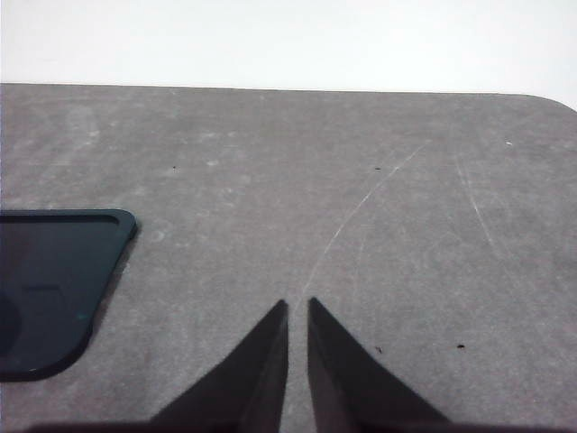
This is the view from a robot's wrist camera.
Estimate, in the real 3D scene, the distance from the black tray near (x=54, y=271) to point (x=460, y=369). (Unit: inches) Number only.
11.1
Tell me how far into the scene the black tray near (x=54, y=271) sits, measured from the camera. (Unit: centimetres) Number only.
29.4
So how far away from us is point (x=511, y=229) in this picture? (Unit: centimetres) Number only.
37.4
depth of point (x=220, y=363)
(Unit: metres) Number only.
0.085
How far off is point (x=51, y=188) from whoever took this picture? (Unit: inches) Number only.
15.5
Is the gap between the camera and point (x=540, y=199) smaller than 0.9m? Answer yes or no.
yes
